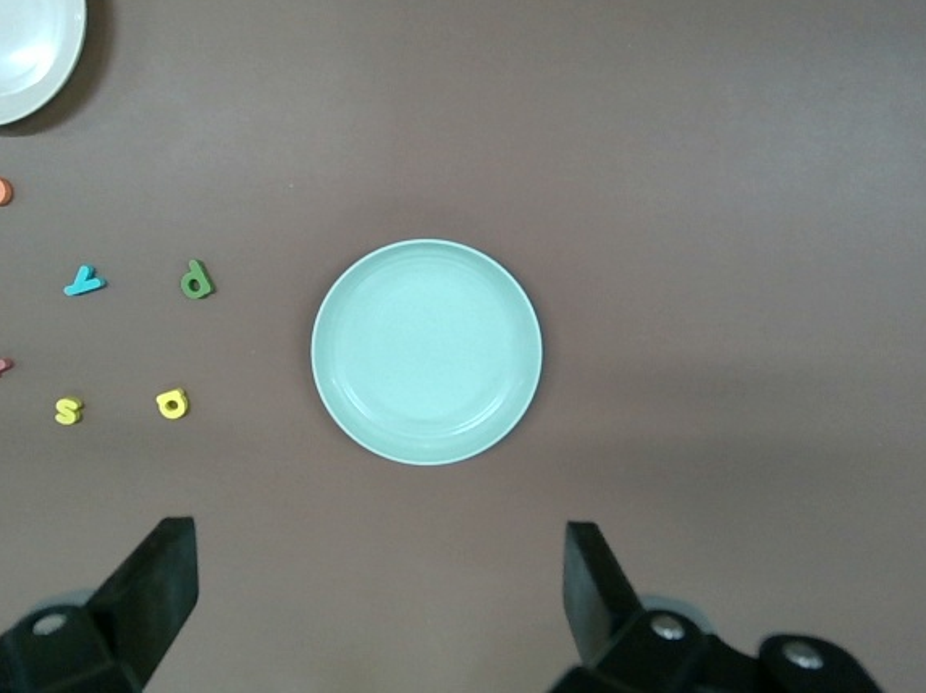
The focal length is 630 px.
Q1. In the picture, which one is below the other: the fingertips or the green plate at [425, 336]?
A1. the fingertips

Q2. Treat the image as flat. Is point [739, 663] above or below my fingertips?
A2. below

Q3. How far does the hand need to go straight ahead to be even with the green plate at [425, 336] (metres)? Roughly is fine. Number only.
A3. 0.39

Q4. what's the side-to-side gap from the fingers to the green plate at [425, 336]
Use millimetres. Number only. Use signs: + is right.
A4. 13

